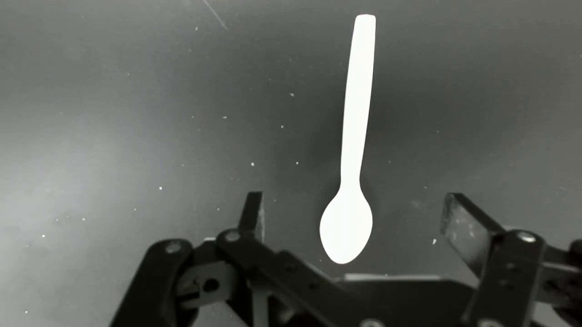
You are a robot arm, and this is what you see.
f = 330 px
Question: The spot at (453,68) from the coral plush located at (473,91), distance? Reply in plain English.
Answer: I can't tell, because I don't see any coral plush.

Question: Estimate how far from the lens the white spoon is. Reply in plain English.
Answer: The white spoon has a depth from the camera of 7.5 inches.

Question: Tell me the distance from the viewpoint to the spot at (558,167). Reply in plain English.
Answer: The estimated depth of the spot at (558,167) from the camera is 7.9 inches.

